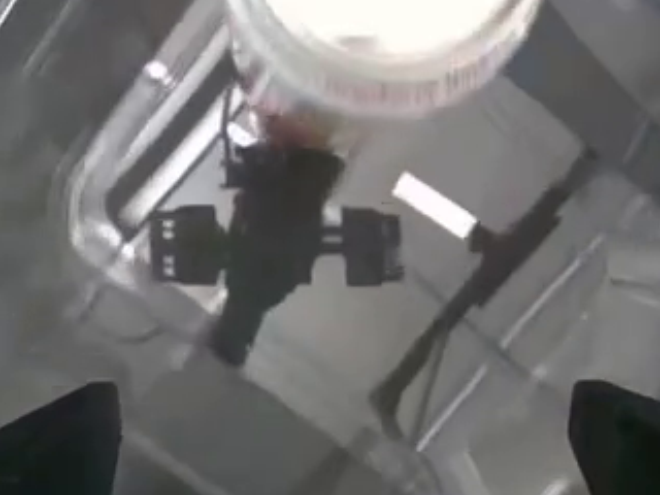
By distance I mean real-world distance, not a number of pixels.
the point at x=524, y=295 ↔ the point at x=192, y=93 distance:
14.0 cm
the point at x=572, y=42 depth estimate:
24.4 cm
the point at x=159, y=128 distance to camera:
23.1 cm
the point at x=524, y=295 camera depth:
25.3 cm
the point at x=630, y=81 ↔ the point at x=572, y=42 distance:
2.6 cm
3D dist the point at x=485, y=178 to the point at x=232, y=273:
9.7 cm
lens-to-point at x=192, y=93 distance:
23.0 cm
